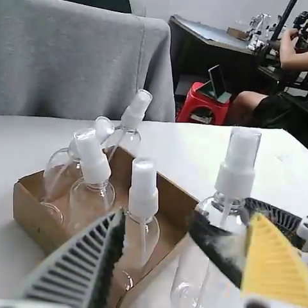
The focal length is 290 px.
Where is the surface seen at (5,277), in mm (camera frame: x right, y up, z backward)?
(-134, -112, -260)

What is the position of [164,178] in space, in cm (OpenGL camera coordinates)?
(1.3, -3.1, -36.8)

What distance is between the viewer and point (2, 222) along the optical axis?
0.308 metres

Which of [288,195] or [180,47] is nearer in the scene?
[288,195]

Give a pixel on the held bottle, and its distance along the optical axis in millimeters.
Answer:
(224,212), 182 millimeters

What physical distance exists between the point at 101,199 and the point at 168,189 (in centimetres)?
13.8

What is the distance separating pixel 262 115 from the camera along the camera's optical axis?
1.610 metres

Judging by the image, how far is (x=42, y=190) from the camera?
320mm

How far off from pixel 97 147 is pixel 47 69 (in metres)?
0.295

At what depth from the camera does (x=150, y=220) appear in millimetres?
228

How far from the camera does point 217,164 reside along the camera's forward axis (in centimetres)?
52.7

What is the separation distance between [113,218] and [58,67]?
16.17 inches

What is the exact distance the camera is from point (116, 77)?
1.662 feet

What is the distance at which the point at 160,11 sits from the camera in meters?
2.169

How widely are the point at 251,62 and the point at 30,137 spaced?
76.09 inches

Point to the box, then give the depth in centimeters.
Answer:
[33, 212], 27.8 centimeters

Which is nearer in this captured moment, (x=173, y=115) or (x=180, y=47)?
(x=173, y=115)

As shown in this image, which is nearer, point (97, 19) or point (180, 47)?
point (97, 19)

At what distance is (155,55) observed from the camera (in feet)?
1.715
